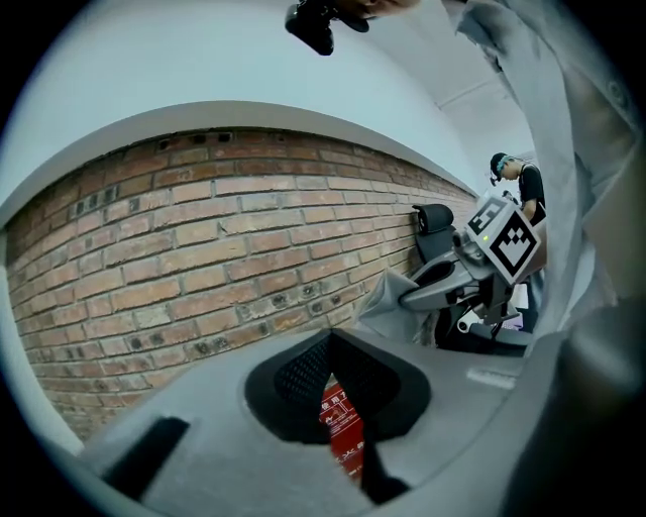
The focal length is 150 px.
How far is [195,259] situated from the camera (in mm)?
315

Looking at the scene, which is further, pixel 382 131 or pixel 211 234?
pixel 382 131

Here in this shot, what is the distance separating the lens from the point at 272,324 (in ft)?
1.321

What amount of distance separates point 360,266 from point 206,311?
0.521m

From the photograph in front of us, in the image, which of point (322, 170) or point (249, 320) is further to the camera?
point (322, 170)

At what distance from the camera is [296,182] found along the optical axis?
462 mm

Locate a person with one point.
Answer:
[526, 188]

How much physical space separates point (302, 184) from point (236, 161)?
0.216 metres

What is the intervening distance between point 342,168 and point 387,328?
0.585 meters

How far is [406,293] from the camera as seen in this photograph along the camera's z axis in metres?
0.202

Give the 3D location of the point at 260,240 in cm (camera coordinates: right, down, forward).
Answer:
(-18.0, -4.4, 40.2)

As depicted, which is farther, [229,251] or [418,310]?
[229,251]

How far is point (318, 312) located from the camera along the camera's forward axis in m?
0.477

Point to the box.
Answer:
(343, 433)

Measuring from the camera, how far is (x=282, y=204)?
43.7cm

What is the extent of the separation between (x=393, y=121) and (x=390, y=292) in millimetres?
821

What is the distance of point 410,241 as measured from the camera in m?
0.764

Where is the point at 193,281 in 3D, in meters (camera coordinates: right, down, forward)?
(-0.332, 0.062, 0.310)

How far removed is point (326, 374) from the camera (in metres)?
0.094
